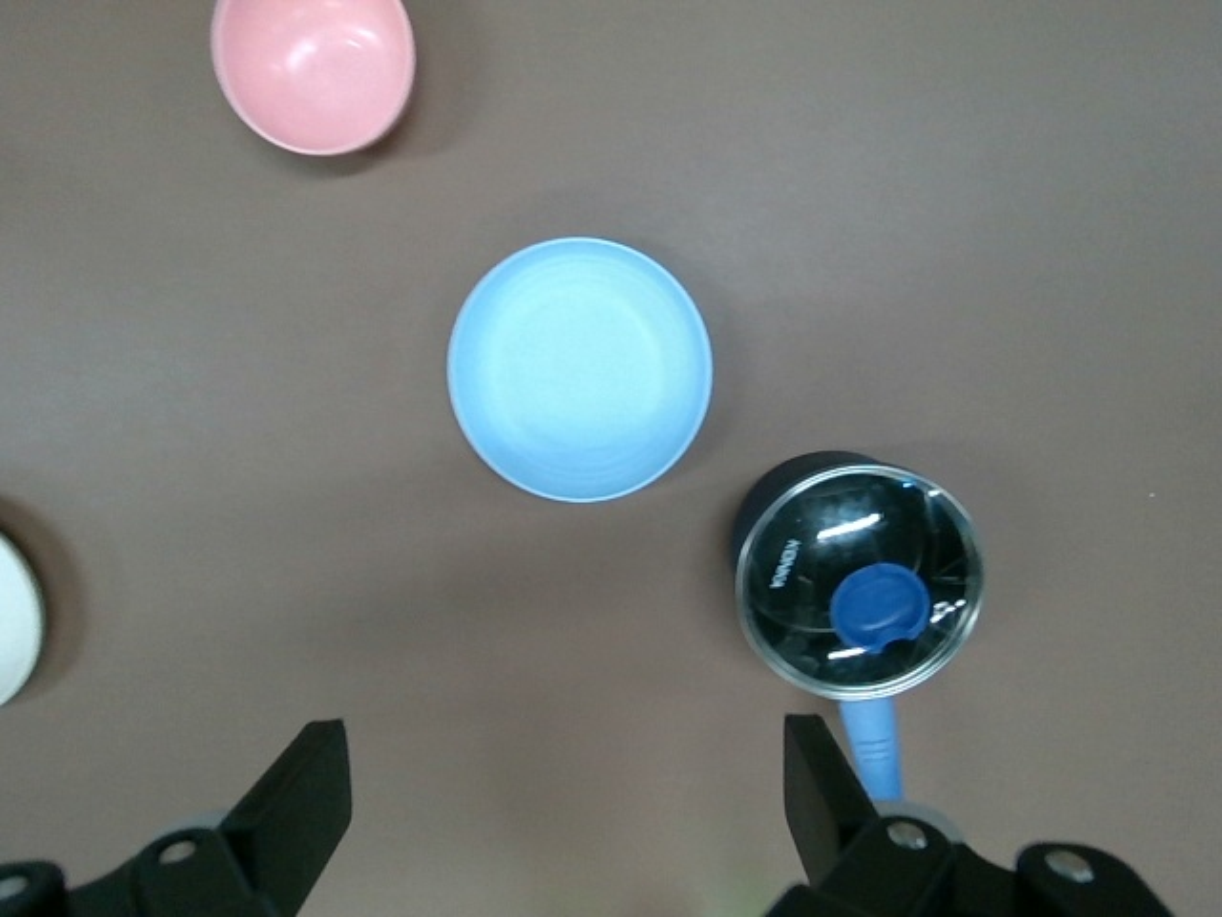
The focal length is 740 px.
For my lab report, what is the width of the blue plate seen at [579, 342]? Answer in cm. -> 20.0 centimetres
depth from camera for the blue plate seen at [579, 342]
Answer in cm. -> 57.7 centimetres
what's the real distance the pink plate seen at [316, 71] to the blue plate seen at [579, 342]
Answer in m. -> 0.280 metres
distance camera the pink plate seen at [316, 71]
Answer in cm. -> 54.6 centimetres
